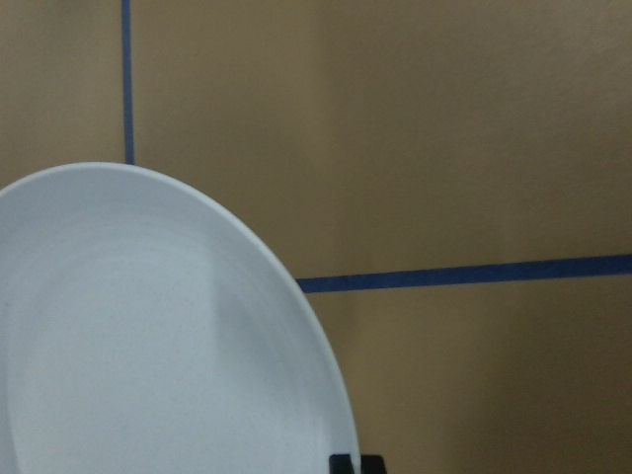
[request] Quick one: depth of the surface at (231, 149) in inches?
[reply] About 13.3 inches
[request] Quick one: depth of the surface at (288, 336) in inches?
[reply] About 6.7 inches
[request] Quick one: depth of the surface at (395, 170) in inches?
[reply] About 11.3 inches
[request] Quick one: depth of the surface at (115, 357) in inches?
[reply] About 7.8 inches
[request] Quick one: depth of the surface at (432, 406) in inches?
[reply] About 10.6 inches
